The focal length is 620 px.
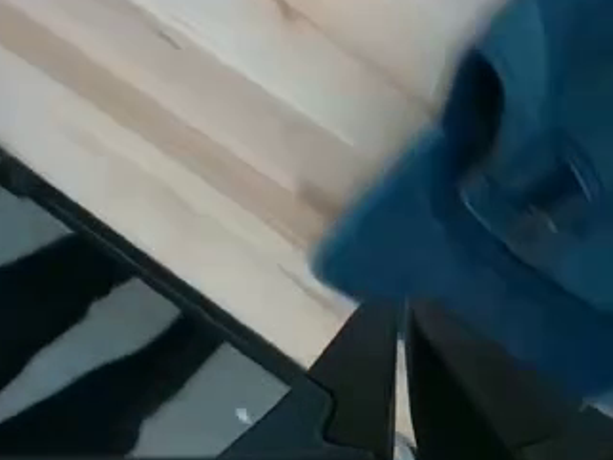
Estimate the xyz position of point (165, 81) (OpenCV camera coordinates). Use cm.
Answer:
(-8.1, -8.6, 36.3)

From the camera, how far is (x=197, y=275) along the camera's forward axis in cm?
40.4

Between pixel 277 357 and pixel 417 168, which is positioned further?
pixel 277 357

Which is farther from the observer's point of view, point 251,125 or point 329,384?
point 251,125

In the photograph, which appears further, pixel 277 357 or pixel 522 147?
pixel 277 357

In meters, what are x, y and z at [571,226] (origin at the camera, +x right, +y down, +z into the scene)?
(0.124, -0.002, 0.282)

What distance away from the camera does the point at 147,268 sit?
1.376 ft

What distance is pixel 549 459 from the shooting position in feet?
0.181

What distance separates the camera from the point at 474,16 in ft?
0.928

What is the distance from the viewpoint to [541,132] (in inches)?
10.57

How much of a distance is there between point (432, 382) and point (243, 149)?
284 mm

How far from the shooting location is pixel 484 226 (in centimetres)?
30.0

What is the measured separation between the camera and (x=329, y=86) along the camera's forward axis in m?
0.324

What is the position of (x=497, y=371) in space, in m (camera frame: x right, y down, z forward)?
(0.023, 0.017, 0.074)

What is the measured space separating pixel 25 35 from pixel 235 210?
17.1 centimetres

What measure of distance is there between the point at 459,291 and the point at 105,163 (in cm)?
23.5

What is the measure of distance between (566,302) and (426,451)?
0.226 metres

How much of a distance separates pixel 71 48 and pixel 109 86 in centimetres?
3.3

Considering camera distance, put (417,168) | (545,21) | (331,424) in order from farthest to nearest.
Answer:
(417,168) → (545,21) → (331,424)

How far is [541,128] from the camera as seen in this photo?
267 mm

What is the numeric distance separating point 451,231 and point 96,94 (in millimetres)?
231

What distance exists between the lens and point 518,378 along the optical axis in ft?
0.238

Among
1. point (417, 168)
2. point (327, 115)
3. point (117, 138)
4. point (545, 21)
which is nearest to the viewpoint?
point (545, 21)
